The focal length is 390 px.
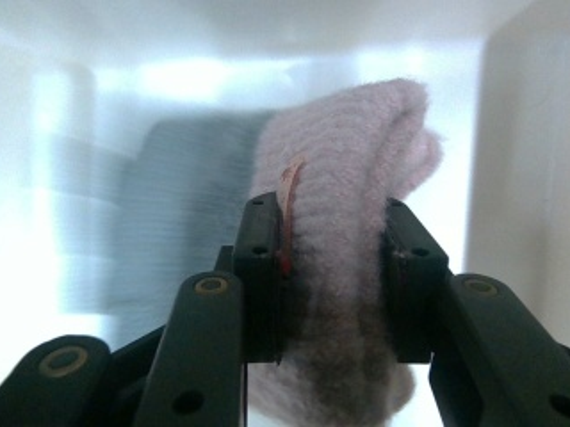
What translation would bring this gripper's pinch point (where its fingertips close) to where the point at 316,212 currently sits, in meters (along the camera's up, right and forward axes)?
(0.008, -0.003, -0.020)

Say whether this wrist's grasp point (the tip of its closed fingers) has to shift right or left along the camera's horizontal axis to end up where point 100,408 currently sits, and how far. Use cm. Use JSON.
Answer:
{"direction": "left", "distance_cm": 3.6}

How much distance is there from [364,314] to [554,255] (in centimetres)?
10.5

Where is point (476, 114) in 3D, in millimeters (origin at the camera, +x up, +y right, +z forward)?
(39, 76, 152)

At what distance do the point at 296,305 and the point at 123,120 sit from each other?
6.69 inches

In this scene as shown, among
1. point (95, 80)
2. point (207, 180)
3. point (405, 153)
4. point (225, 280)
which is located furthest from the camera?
point (95, 80)

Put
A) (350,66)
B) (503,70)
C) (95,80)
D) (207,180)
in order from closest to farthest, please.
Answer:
(503,70) < (350,66) < (207,180) < (95,80)

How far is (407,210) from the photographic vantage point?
9.9 cm

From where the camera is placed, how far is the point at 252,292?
0.258 feet

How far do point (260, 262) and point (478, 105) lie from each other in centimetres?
12.3

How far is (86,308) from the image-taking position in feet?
0.751

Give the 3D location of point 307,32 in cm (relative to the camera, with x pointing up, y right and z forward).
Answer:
(7.7, 0.9, 16.4)

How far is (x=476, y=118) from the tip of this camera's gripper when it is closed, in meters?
0.089

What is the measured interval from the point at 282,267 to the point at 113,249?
0.164m

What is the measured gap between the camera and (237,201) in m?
0.191

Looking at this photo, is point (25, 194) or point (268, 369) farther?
point (25, 194)

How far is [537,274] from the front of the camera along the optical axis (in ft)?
0.486

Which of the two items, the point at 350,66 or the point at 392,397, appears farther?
the point at 350,66

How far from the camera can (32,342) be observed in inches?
9.46

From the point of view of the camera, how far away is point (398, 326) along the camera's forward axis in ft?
0.265

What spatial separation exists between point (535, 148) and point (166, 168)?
168 mm

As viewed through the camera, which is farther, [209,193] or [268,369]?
[209,193]

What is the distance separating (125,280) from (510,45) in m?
0.216

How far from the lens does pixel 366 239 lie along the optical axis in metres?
0.090

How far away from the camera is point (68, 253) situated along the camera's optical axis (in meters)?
0.231

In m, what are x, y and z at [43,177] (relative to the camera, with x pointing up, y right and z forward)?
(0.022, -0.146, 0.233)

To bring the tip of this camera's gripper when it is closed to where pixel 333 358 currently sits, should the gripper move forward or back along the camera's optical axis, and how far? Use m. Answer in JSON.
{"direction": "back", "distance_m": 0.027}
